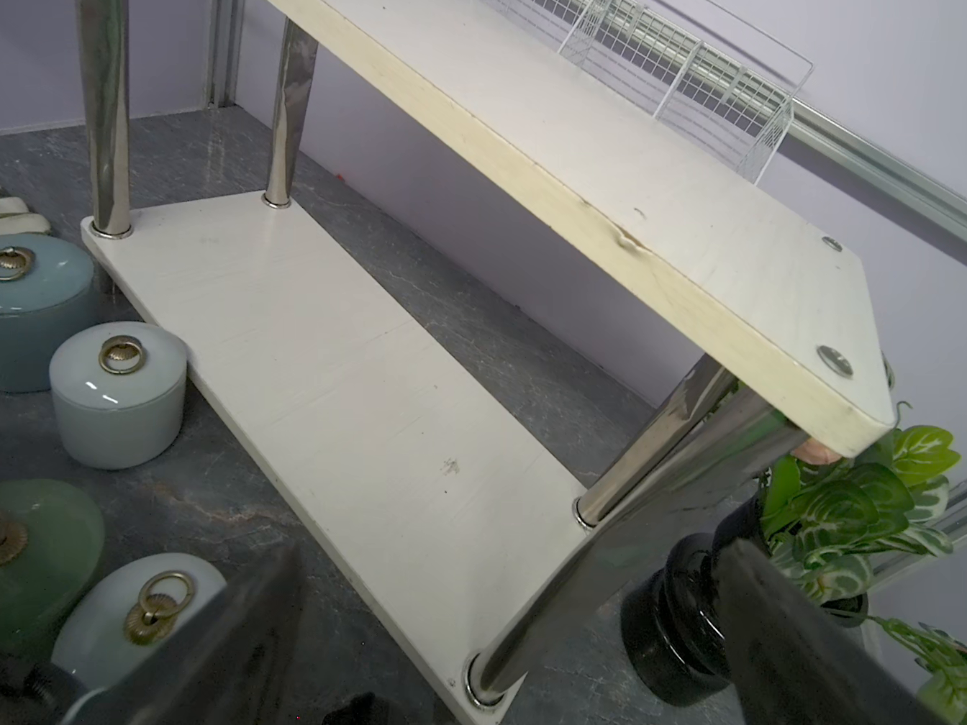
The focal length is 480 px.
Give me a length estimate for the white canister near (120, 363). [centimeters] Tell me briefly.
About 10.1 centimetres, I think.
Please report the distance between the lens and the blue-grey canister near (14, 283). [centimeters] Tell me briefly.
The depth is 33.6 centimetres.
